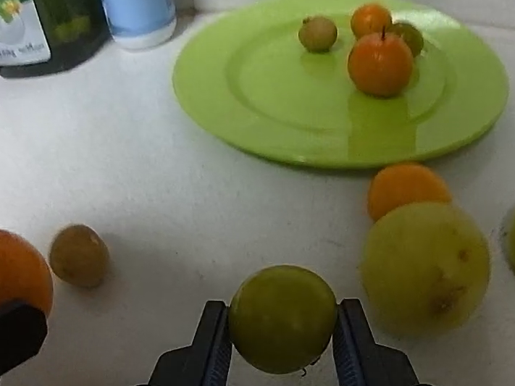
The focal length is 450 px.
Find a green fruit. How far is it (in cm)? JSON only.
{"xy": [282, 319], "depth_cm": 10.7}
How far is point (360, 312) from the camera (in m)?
0.111
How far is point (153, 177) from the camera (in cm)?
24.0
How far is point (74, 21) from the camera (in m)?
0.323
